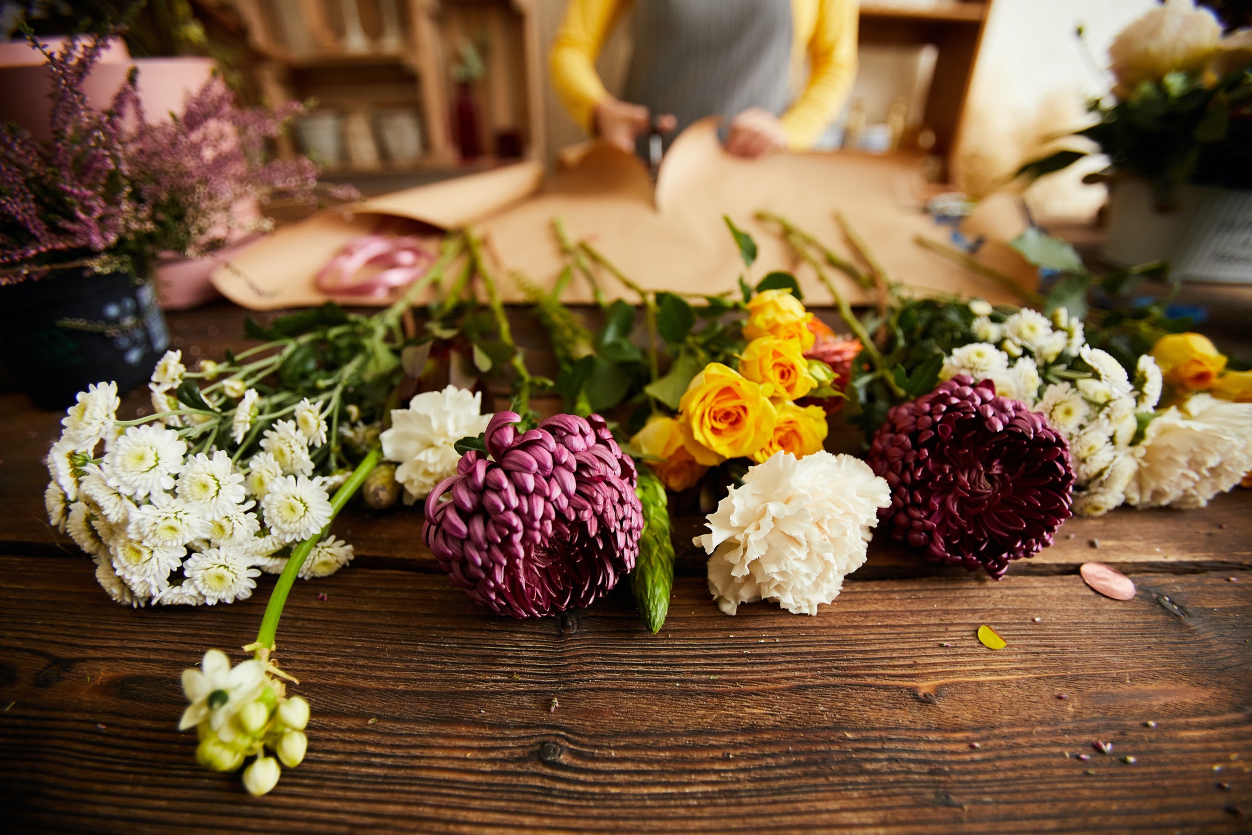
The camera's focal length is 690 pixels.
(1) How far does the camera sit from the surface at <442, 617>?
Solution: Around 32.2cm.
(2) distance from camera to the green leaf at <652, 553>?
Solution: Around 31.2cm.
(3) Between the purple chrysanthemum bloom at <537, 517> and the yellow rose at <723, 415>, which is at greater depth?
Solution: The yellow rose.
(4) Depth estimate for the white carnation at <792, 532>, please.
Solution: Around 29.8cm.
(5) Guess how far the green stem at <304, 553> is from the lens.
Solution: Around 30.6cm.
(6) Tell me the distance from the camera to the surface at <19, 530>.
Solution: Around 36.7cm.
(7) Is the surface at <976, 634> nearer than 64cm to the camera or not?
Solution: Yes.
(8) What's the distance to the surface at <821, 520> from the camera position?
Solution: Around 30.4cm.
